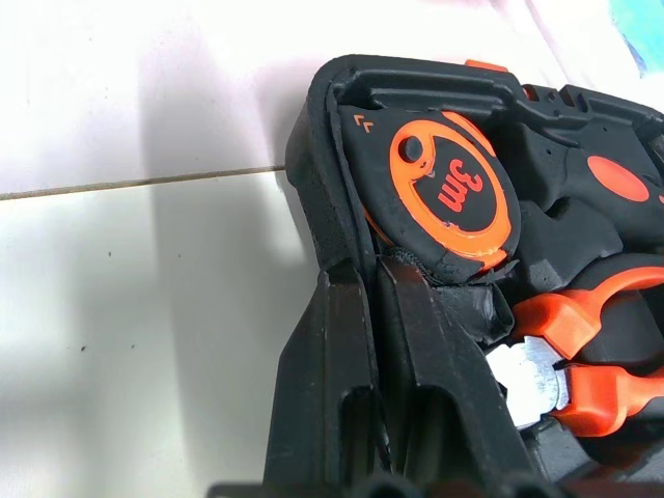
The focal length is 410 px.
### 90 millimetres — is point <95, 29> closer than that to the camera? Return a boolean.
false

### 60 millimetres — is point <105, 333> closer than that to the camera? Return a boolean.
false

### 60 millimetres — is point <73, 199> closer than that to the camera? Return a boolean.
false

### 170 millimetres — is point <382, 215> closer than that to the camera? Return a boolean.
true

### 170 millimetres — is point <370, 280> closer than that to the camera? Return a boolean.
true

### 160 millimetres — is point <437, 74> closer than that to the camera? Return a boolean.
true

